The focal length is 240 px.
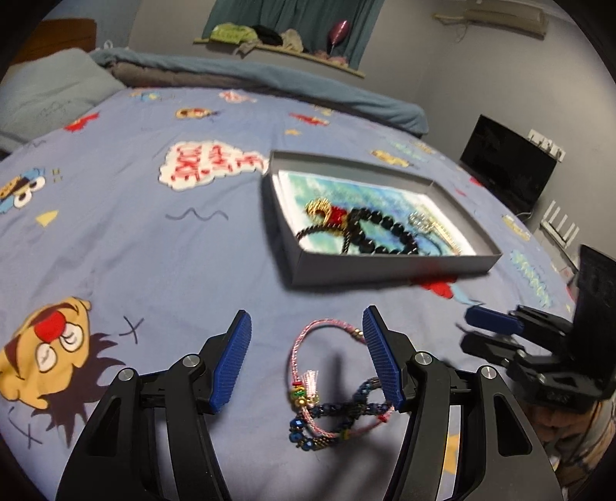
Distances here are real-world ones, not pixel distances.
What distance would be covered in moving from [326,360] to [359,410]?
38 mm

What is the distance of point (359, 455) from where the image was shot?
0.300 ft

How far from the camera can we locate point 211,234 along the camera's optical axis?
0.188 m

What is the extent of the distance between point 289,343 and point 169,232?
0.435ft

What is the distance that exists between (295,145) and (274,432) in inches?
17.50

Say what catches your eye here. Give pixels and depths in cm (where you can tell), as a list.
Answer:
- pink cord bracelet (327, 370)
- bed (154, 270): 14.5 cm

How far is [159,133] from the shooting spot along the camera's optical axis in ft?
1.046

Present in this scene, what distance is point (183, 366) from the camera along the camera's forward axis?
2.73 inches

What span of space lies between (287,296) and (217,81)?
40.35 inches

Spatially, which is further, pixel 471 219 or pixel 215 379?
pixel 471 219

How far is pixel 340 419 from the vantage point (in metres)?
0.108

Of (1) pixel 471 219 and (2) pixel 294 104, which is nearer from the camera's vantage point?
(1) pixel 471 219

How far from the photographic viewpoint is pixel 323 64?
1.691m

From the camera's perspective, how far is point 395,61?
169.5cm

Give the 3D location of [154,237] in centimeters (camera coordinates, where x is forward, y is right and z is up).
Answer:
(16.5, -12.6, 1.4)

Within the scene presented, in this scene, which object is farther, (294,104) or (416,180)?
(294,104)

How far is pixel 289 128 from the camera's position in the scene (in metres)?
0.512

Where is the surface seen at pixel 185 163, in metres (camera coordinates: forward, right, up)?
(0.257, -0.156, 0.117)
